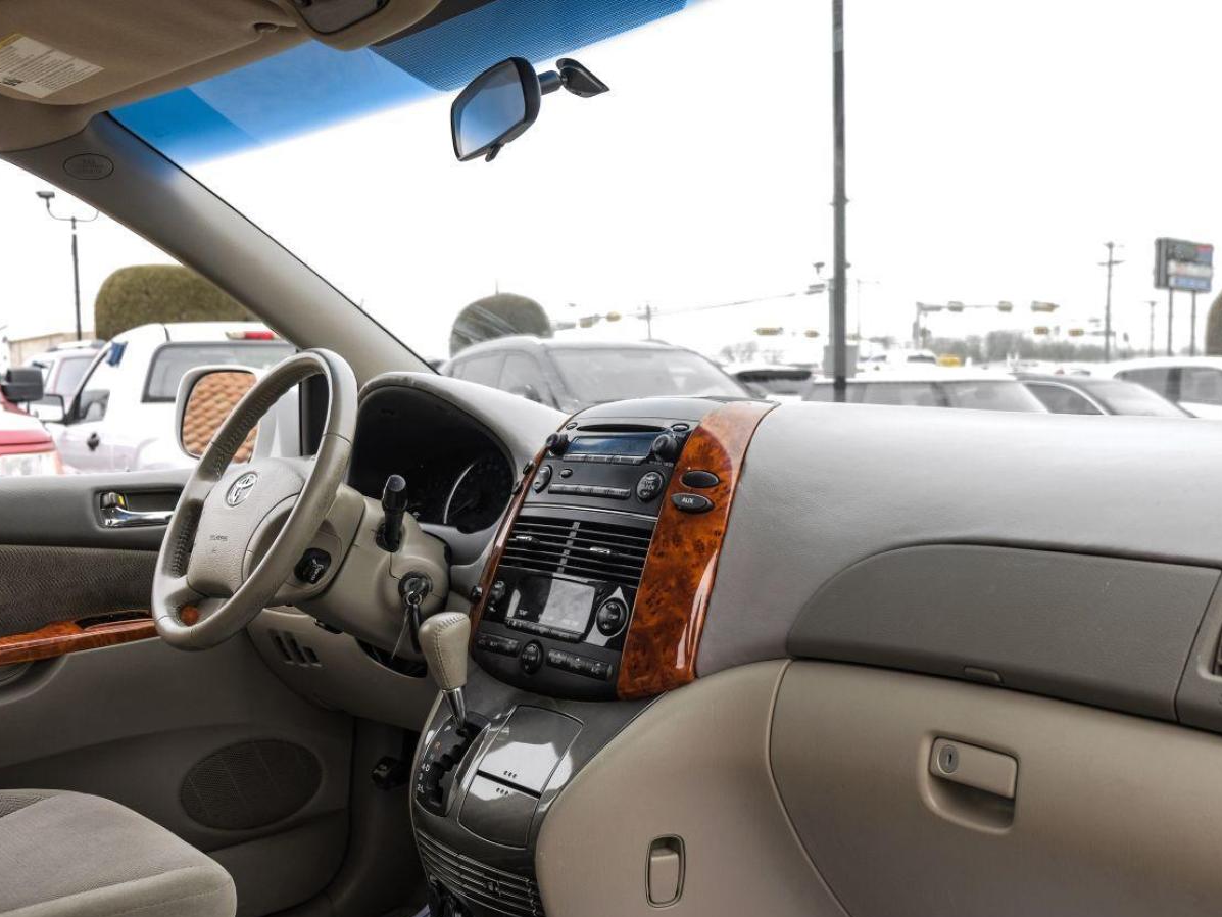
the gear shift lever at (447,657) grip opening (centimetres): 4.7
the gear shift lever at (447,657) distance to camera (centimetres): 237.0
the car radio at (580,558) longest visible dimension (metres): 0.349
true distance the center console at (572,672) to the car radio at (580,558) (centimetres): 14.7
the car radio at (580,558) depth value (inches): 93.4
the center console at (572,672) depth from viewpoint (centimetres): 231.6
